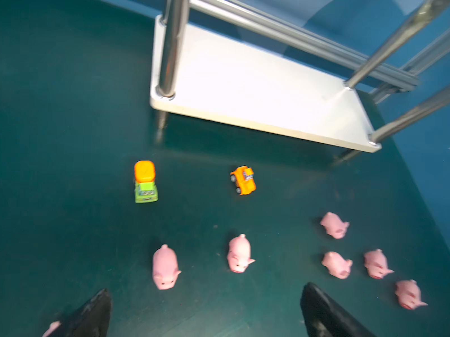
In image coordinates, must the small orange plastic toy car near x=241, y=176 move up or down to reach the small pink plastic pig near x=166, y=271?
down
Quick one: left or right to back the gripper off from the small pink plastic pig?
right
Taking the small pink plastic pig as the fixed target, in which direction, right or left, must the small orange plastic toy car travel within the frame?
left
